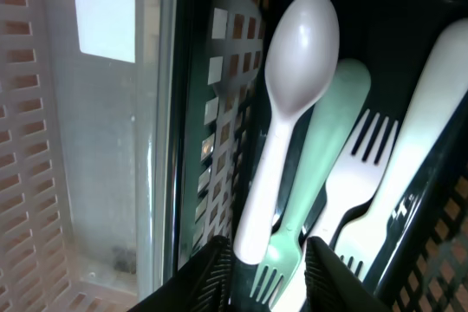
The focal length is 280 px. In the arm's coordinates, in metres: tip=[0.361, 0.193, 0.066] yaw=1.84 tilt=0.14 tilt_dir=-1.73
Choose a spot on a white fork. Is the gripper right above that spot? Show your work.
White fork: at (356, 174)
Where the gripper would land: (281, 175)
Gap right in the image ≈ 0.040 m
Gap up in the image ≈ 0.003 m
Image right, in the arm's axes = (cos(yaw), sin(yaw)) = (cos(1.84), sin(1.84)) = (-0.266, 0.964)
Image up, in the arm's axes = (-sin(yaw), cos(yaw)) = (-0.964, -0.266)
Move = gap right · image right + gap up · image up = 0.040 · (-0.266, 0.964) + 0.003 · (-0.964, -0.266) = (-0.014, 0.038) m
Target = tip + move = (0.361, 0.193) + (-0.014, 0.038) = (0.347, 0.231) m
Length of the move = √((-0.014)² + 0.038²) = 0.040 m
Lined up (within 0.02 m)? 0.040 ≥ 0.02, so no
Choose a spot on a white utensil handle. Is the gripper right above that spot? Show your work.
White utensil handle: at (460, 51)
Where the gripper would land: (281, 175)
Gap right in the image ≈ 0.077 m
Gap up in the image ≈ 0.066 m
Image right, in the arm's axes = (cos(yaw), sin(yaw)) = (cos(1.84), sin(1.84)) = (-0.266, 0.964)
Image up, in the arm's axes = (-sin(yaw), cos(yaw)) = (-0.964, -0.266)
Move = gap right · image right + gap up · image up = 0.077 · (-0.266, 0.964) + 0.066 · (-0.964, -0.266) = (-0.084, 0.057) m
Target = tip + move = (0.361, 0.193) + (-0.084, 0.057) = (0.277, 0.250) m
Length of the move = √((-0.084)² + 0.057²) = 0.102 m
Lined up (within 0.02 m)? 0.102 ≥ 0.02, so no
